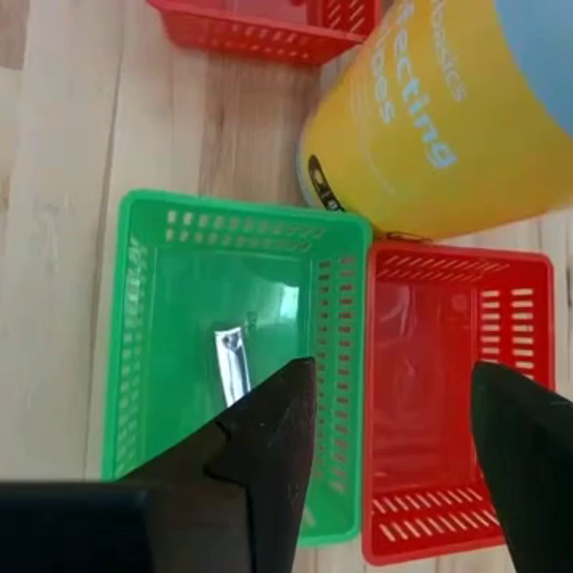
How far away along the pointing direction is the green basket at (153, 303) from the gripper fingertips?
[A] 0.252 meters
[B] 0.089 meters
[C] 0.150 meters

[C] 0.150 meters

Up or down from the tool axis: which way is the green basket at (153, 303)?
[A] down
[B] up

[A] down

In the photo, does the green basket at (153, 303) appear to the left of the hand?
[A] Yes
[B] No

[A] Yes

